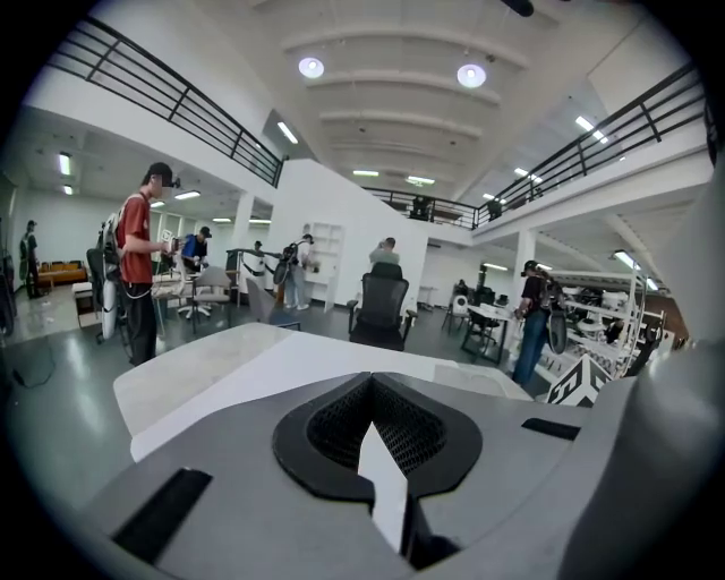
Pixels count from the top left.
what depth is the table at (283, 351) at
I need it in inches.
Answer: Approximately 20.7 in
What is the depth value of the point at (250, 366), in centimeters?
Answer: Approximately 40.6 cm
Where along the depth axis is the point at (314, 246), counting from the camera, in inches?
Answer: Approximately 138.9 in
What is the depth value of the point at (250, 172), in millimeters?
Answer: Approximately 2742 mm
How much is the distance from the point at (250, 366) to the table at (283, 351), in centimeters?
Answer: Approximately 13.0 cm
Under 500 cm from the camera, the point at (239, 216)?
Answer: Yes
